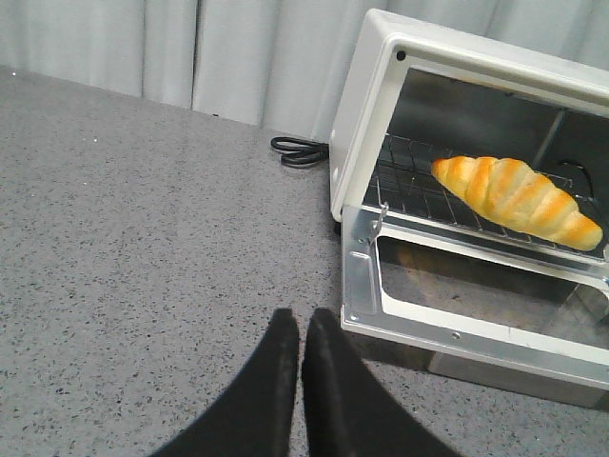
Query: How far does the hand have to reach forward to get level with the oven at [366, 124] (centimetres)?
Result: 31.4 cm from the fingertips.
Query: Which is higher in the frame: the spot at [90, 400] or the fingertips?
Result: In the frame, the fingertips appear higher than the spot at [90, 400].
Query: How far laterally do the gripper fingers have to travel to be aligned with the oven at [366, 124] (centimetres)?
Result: Looks like 5.9 cm right.
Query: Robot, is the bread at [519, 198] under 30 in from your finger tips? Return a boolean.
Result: true
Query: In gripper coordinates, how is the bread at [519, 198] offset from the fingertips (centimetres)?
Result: It's 18.7 cm right, 6.1 cm down and 28.1 cm forward in the gripper's frame.
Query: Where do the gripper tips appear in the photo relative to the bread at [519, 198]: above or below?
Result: The gripper tips appear below the bread at [519, 198] in the photo.
